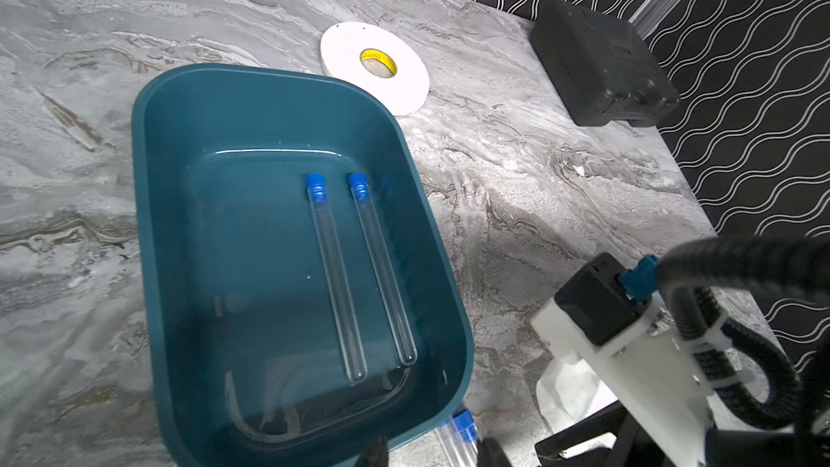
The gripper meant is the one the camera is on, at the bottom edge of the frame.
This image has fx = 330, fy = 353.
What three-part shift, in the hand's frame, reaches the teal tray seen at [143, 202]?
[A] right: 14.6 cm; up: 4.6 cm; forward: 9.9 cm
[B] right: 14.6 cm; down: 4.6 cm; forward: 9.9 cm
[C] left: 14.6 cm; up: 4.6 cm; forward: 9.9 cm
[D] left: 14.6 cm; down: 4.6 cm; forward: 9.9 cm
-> [C]
